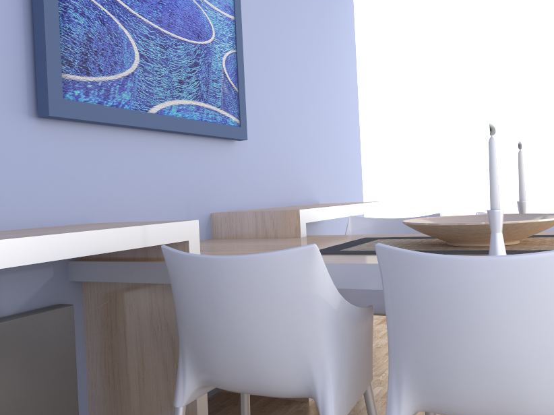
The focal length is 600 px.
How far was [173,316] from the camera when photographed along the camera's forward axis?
75.2 inches

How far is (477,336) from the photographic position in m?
1.16

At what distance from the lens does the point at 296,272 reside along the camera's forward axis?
1.36 m

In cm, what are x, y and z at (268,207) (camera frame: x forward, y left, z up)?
(333, 5, 0)

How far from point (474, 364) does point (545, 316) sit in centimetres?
17

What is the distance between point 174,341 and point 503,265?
1.14 metres

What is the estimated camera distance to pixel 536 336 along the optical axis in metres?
1.13

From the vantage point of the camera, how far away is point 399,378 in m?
1.31

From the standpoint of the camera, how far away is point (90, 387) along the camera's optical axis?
209cm

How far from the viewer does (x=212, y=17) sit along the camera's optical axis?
109 inches

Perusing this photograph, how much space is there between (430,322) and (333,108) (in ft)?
10.4

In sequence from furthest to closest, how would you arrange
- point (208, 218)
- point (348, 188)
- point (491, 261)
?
point (348, 188) → point (208, 218) → point (491, 261)

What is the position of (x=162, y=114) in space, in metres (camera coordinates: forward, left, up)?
(2.40, 0.46, 0.38)

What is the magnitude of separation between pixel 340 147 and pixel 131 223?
2.64 meters

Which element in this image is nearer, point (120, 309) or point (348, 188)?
point (120, 309)

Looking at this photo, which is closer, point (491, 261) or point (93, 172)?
point (491, 261)

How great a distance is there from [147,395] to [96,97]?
103cm

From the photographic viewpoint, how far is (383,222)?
9.35ft

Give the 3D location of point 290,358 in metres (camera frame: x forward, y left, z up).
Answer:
(1.40, -0.03, -0.35)

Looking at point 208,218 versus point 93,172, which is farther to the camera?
point 208,218

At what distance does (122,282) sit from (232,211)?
3.42 ft

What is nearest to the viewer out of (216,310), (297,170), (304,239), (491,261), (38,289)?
(491,261)

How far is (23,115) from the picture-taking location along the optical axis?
6.20 ft
